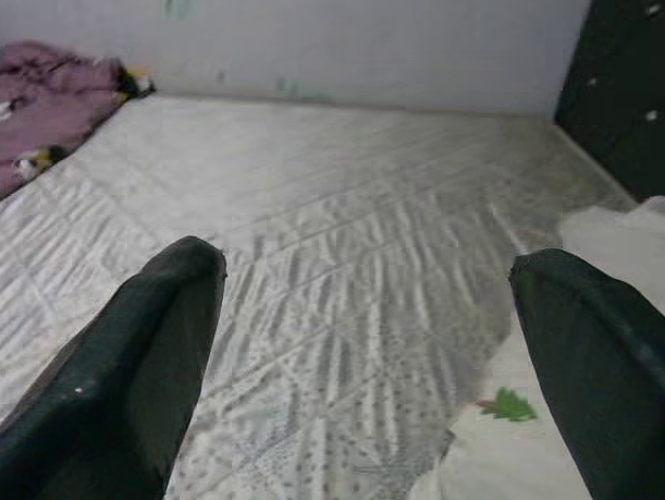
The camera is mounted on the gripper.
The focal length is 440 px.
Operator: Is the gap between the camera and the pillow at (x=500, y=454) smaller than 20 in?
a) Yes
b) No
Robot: a
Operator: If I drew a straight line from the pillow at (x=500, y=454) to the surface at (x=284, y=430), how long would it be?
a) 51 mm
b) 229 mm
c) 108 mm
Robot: b
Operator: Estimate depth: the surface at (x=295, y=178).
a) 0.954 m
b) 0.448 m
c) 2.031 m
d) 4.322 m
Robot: a
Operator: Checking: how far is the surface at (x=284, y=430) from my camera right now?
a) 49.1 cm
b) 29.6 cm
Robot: a
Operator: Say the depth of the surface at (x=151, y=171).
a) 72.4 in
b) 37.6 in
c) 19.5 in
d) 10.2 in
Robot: b
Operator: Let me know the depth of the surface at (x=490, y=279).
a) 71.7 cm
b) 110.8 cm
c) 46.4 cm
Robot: a
